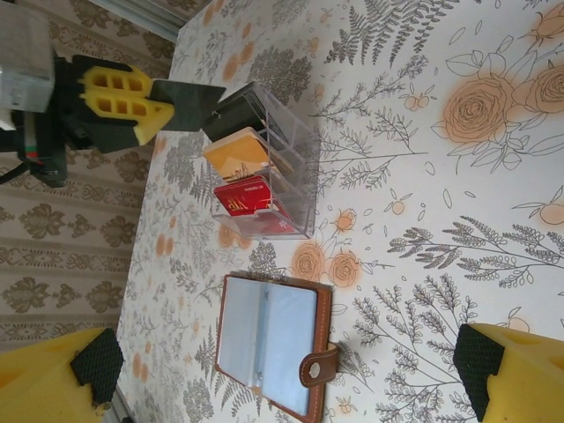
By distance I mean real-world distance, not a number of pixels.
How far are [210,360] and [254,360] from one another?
0.342 ft

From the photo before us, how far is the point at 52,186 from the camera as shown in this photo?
0.260 m

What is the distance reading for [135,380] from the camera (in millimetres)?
562

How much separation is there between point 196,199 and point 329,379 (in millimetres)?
334

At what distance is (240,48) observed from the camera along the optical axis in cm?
47.6

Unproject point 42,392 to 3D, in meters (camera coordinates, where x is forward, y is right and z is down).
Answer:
(0.065, -0.046, 0.035)

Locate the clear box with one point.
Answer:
[265, 168]

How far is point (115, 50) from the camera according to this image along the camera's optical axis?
0.693 meters

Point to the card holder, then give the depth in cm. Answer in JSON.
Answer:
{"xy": [274, 348], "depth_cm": 29.8}

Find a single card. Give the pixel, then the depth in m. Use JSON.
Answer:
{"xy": [189, 100], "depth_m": 0.272}

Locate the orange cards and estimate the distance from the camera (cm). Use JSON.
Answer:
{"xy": [236, 152], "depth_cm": 31.1}

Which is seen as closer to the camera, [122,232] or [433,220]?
[433,220]

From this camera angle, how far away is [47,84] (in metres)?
0.183

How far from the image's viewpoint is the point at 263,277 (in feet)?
1.136

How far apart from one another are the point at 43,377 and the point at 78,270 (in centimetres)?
73.3

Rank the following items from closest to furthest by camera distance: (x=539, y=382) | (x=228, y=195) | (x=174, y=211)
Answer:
(x=539, y=382), (x=228, y=195), (x=174, y=211)

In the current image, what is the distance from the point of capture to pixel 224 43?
0.522m

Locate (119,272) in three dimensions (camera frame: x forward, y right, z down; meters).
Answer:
(0.741, -0.358, 0.133)

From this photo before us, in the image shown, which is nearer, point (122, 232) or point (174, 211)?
point (174, 211)

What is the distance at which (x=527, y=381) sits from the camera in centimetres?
6.8

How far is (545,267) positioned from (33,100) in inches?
11.43
